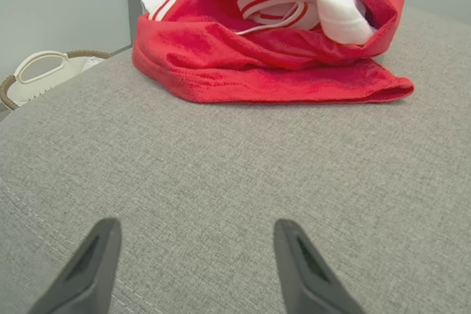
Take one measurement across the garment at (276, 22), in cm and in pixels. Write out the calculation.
Physical size ≈ 18.0 cm
Opposite edges: (138, 22), (398, 22)
Apparent size = 398 - 138 = 260 px
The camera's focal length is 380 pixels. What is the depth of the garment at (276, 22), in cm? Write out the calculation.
Depth = focal length × physical size / apparent size = 380 × 18.0 / 260 = 26.3 cm
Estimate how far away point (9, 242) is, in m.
0.217
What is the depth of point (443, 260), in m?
0.181
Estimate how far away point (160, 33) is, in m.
0.268
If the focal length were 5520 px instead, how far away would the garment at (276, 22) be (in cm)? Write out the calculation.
Depth = focal length × physical size / apparent size = 5520 × 18.0 / 260 = 382.2 cm
